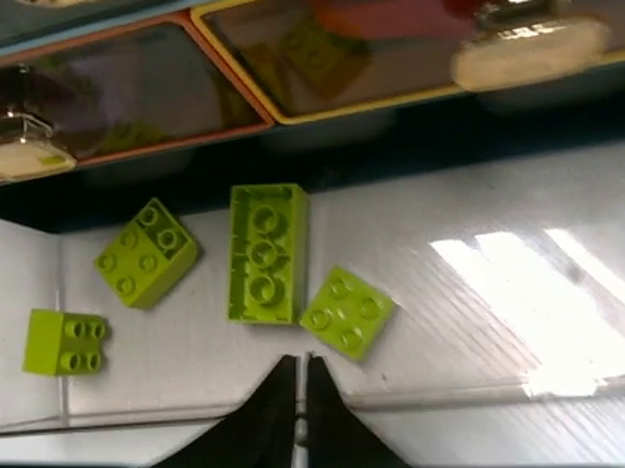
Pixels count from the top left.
How should the brass knob at <528, 42> be displaced, using the camera's left/right, up/down and forward/back directions, so that it sits where the yellow-green lego at <154, 251> is? Use cm.
Answer: 13.8 left, 4.2 down, 13.7 forward
Does the yellow-green lego at <154, 251> have a width larger than 2cm?
Answer: Yes.
